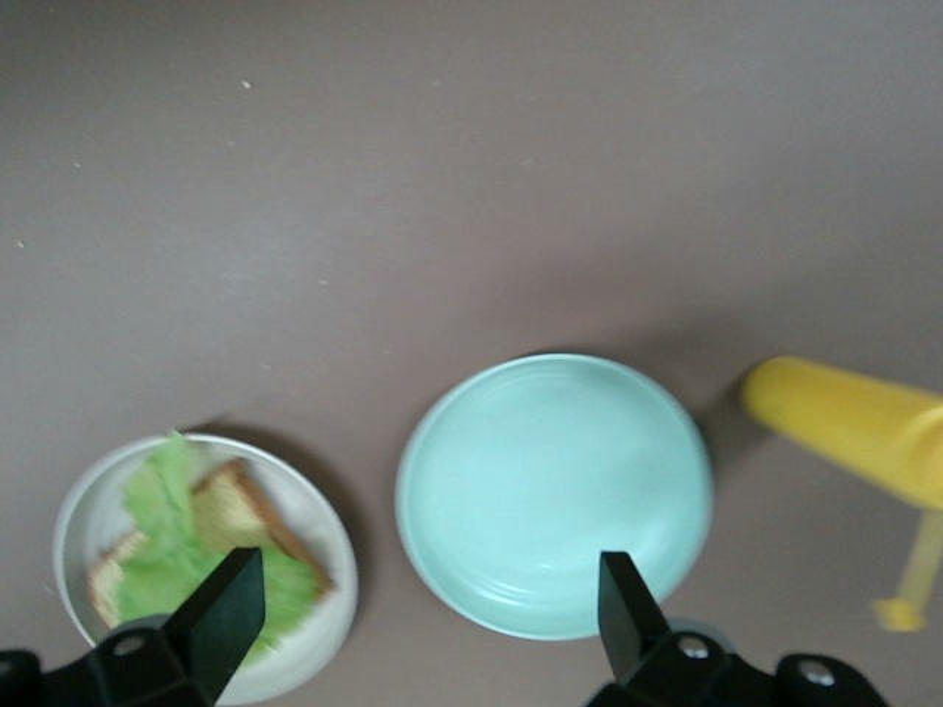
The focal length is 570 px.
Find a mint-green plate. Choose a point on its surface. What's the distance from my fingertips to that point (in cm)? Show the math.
Where the fingertips would meet: pixel (437, 563), depth ≈ 16.4 cm
Mint-green plate: pixel (554, 460), depth ≈ 38.3 cm
Ahead = object depth − fingertip depth = 38.3 − 16.4 = 21.9 cm
Right of the fingertips ≈ 6.4 cm
Down from the fingertips ≈ 1.0 cm
Total distance = √(ahead² + right² + down²) = √(21.9² + 6.4² + 1.0²) = 22.8 cm
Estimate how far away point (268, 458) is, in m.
0.363
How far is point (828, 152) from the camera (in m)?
0.346
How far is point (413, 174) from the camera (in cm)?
35.3
